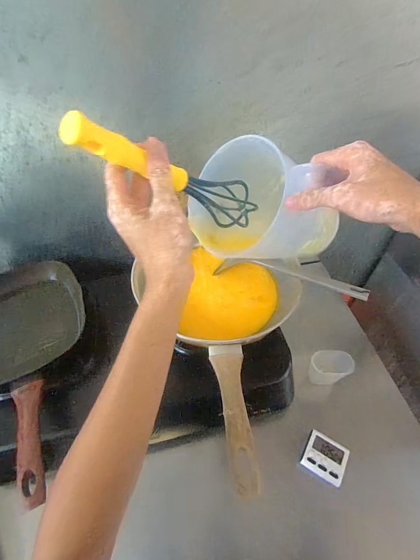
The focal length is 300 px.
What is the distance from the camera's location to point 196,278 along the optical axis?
2.001 feet

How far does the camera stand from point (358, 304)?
98.4 centimetres

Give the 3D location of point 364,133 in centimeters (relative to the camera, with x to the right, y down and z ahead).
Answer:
(29.1, -27.7, 56.6)

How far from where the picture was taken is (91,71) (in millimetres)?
421

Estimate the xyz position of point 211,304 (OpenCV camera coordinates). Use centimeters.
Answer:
(0.3, 4.8, 57.5)

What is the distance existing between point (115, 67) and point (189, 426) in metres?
0.628

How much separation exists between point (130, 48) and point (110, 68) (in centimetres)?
3.9

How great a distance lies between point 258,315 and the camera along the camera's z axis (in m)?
0.556

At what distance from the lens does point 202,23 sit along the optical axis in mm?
406

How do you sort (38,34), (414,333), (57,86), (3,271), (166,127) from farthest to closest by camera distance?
(414,333)
(3,271)
(166,127)
(57,86)
(38,34)

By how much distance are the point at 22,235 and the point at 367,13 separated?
2.303 ft

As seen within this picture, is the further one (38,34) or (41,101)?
(41,101)

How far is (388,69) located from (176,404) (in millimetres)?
709

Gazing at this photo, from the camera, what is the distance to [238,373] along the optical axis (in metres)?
0.435

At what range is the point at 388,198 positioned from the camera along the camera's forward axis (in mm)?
258

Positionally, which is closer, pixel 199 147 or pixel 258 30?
pixel 258 30

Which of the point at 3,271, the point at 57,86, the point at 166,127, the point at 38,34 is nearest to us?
the point at 38,34

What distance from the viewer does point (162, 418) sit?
581 mm

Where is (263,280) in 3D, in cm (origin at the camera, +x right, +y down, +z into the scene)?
(10.8, 0.0, 61.0)

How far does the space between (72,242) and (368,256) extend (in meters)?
0.796

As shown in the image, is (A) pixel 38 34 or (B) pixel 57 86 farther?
(B) pixel 57 86

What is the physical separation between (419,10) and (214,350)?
1.950ft

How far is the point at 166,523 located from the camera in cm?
51.8
